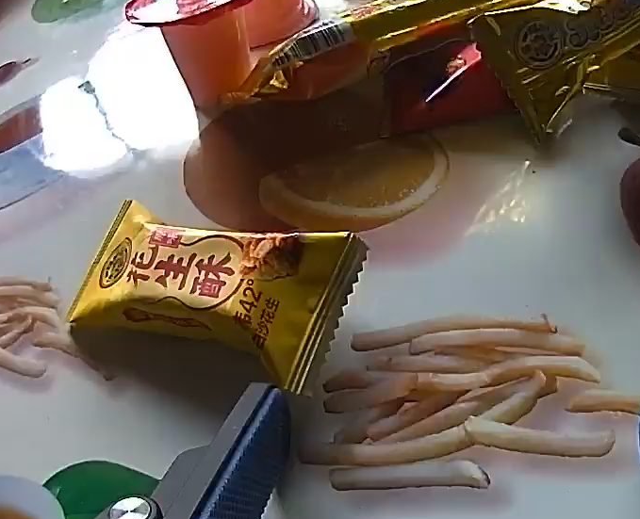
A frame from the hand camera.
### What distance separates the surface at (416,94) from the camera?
approximately 174 millimetres

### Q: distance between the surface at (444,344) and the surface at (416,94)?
approximately 83 millimetres

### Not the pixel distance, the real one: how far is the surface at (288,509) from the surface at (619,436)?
approximately 73 millimetres

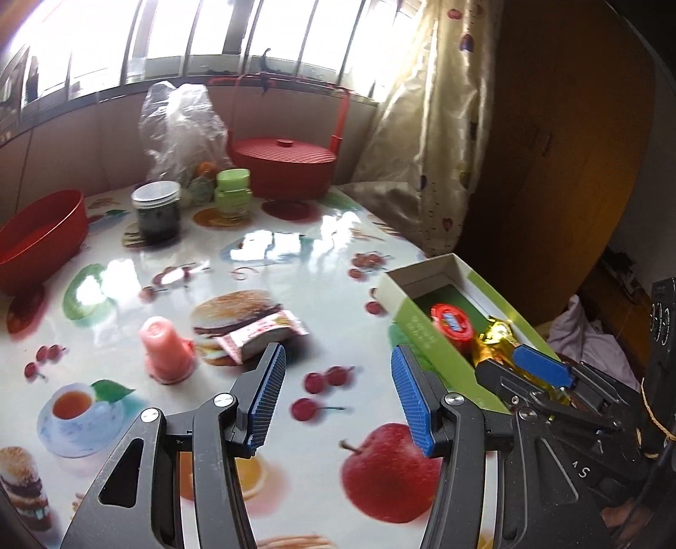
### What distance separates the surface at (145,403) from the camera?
approximately 144 millimetres

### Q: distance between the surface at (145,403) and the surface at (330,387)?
approximately 155 millimetres

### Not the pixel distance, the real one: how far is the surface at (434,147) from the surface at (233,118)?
approximately 526 millimetres

